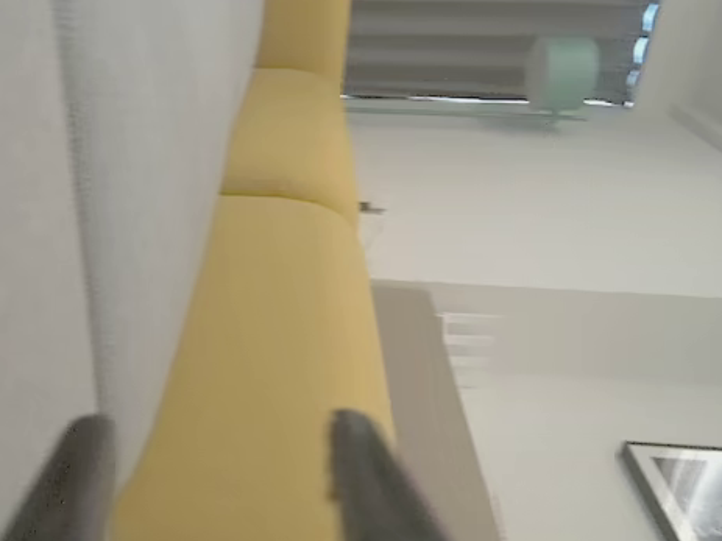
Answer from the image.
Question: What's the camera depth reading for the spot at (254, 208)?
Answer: 1.67 m

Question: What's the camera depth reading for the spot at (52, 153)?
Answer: 0.33 m

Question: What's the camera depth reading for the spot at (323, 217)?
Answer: 1.68 m

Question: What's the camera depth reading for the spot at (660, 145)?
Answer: 3.63 m

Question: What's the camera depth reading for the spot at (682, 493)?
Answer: 1.88 m

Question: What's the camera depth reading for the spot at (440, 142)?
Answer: 3.37 m

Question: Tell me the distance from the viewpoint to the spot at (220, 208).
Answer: 1.63 m

